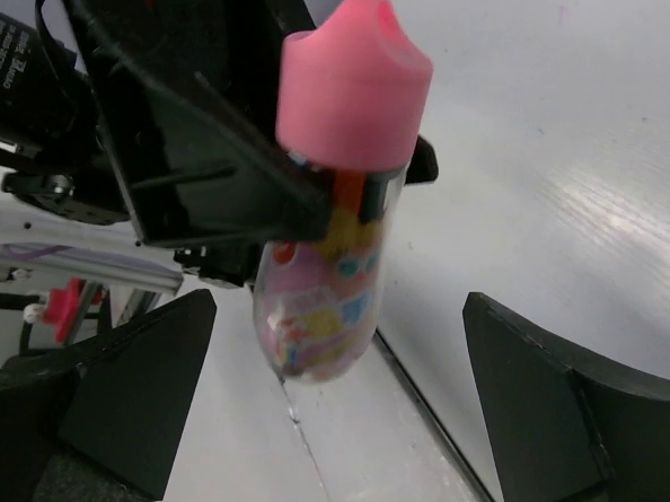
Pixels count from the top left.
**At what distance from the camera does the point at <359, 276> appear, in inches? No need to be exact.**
6

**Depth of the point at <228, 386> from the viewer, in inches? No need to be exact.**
25

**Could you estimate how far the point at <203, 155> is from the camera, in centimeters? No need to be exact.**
15

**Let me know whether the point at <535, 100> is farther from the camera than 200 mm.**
Yes

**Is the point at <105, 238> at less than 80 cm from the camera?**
Yes

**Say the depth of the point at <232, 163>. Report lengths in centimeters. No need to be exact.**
14

